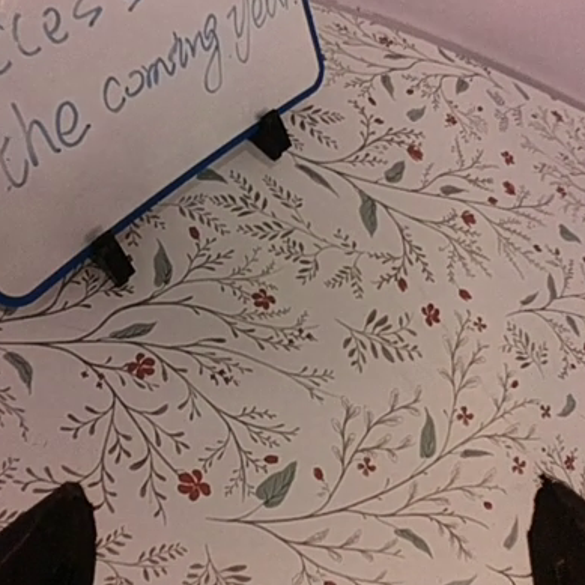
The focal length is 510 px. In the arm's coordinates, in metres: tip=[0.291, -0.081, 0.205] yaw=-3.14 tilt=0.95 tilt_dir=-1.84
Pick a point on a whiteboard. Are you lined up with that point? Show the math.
Whiteboard: pixel (56, 57)
Where the gripper would land if it went straight down: (188, 498)
Gap right in the image ≈ -0.109 m
Gap up in the image ≈ 0.206 m
Image right, in the arm's axes = (cos(yaw), sin(yaw)) = (cos(-3.14), sin(-3.14)) = (-1.000, -0.002)
Image up, in the arm's axes = (-sin(yaw), cos(yaw)) = (0.002, -1.000)
Move = gap right × image right + gap up × image up = -0.109 × (-1.000, -0.002) + 0.206 × (0.002, -1.000) = (0.109, -0.206) m
Target = tip + move = (0.291, -0.081) + (0.109, -0.206) = (0.400, -0.287) m
Distance to move = √(0.109² + (-0.206)²) = 0.233 m
Lined up (within 0.02 m)? 0.233 ≥ 0.02, so no
